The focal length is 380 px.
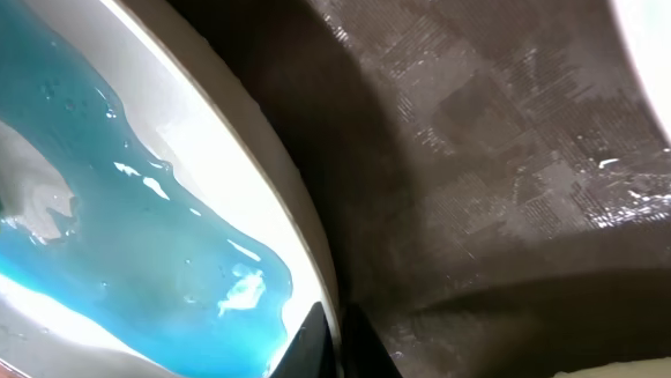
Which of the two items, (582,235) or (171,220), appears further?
(171,220)

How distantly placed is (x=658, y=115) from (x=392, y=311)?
0.069 metres

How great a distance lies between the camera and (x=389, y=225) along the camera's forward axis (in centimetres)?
8.2

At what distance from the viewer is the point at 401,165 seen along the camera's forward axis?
73mm

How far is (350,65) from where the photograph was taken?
65 mm

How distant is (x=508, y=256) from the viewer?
7.7 cm

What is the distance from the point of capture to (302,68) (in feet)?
0.225

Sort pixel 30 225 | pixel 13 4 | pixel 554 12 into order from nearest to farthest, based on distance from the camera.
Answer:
pixel 554 12 → pixel 13 4 → pixel 30 225

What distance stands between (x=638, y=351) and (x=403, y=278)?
51mm

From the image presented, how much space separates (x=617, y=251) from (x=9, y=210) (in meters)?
0.170

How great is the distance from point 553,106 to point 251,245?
0.071 meters

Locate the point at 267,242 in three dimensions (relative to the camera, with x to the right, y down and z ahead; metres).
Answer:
(-0.016, 0.013, 0.091)

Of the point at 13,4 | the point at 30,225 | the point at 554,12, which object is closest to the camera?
the point at 554,12

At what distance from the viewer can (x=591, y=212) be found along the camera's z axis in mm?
66

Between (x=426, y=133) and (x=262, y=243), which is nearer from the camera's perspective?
(x=426, y=133)

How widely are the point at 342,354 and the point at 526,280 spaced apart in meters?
0.042

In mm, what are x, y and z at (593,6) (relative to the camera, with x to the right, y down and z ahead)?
(35, -25, 50)

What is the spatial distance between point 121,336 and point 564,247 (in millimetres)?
156

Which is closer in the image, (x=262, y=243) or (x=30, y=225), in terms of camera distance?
(x=262, y=243)

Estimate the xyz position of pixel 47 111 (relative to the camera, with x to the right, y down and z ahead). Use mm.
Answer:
(-71, -19, 91)

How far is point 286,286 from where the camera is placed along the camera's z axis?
9.7 cm

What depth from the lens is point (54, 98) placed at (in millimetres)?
88

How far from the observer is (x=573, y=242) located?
0.231 ft
